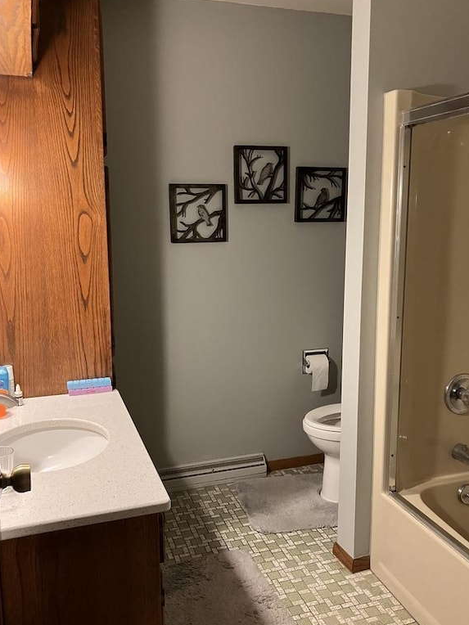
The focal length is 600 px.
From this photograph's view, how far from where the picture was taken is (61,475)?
156 centimetres

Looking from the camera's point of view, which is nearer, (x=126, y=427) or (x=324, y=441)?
(x=126, y=427)

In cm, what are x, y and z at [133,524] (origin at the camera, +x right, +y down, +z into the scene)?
(-24, 51, 143)

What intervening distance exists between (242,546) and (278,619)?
0.48 m

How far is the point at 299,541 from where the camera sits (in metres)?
2.64

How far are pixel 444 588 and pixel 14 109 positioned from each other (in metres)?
2.22

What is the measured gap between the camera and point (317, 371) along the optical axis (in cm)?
325

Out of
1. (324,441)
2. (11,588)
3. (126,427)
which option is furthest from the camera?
(324,441)

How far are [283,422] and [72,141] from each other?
1.90 m

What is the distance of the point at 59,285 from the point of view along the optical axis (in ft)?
7.40

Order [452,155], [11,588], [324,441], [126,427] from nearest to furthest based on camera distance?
[11,588]
[126,427]
[452,155]
[324,441]

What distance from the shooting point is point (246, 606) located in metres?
2.21

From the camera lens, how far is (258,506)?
2928 mm

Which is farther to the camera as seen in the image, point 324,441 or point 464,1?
point 324,441

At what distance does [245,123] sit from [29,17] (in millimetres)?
1547

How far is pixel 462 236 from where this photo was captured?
2278mm

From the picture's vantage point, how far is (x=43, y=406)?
2.15m

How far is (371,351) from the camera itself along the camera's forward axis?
230 centimetres

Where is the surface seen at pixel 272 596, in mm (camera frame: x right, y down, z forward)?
(146, 1082, 2269)

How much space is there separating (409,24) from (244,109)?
1.03 m

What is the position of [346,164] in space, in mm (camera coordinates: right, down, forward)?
(608, -806, 3234)

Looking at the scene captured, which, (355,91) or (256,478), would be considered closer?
(355,91)

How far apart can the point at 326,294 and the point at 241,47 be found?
135 cm
